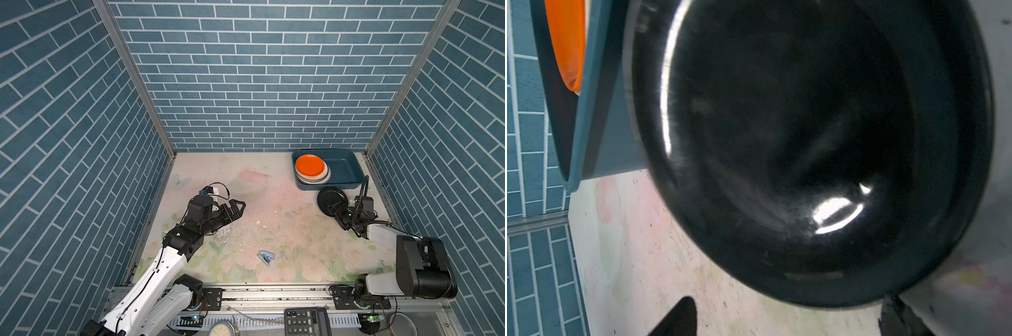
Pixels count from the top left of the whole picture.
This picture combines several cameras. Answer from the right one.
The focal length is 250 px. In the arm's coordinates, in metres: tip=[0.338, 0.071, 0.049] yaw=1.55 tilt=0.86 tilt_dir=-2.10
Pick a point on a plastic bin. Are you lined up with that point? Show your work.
Plastic bin: pixel (591, 85)
Spot straight below the gripper: (834, 272)
Gap right in the picture: about -0.085 m
Gap up in the picture: about 0.082 m
Picture right, in the arm's axes = (cos(yaw), sin(yaw)) = (cos(1.55), sin(1.55)) = (0.021, 1.000)
Picture up, in the arm's axes = (-sin(yaw), cos(yaw)) = (-1.000, 0.021)
Move = gap right * picture right + gap up * picture up = -0.085 * (0.021, 1.000) + 0.082 * (-1.000, 0.021) = (-0.084, -0.083) m
New position = tip + move = (0.338, 0.071) + (-0.084, -0.083) = (0.254, -0.012) m
Length of the move = sqrt((-0.084)^2 + (-0.083)^2) = 0.118 m
Lined up (within 0.02 m)? 0.118 >= 0.02, so no
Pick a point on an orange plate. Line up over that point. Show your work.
Orange plate: pixel (561, 7)
Spot straight below the gripper: (834, 272)
Gap right in the picture: about -0.239 m
Gap up in the picture: about 0.167 m
Picture right, in the arm's axes = (cos(yaw), sin(yaw)) = (cos(1.55), sin(1.55)) = (0.021, 1.000)
Picture up, in the arm's axes = (-sin(yaw), cos(yaw)) = (-1.000, 0.021)
Move = gap right * picture right + gap up * picture up = -0.239 * (0.021, 1.000) + 0.167 * (-1.000, 0.021) = (-0.172, -0.235) m
New position = tip + move = (0.338, 0.071) + (-0.172, -0.235) = (0.166, -0.164) m
Length of the move = sqrt((-0.172)^2 + (-0.235)^2) = 0.291 m
Already lined up (within 0.02 m)? 0.291 >= 0.02, so no
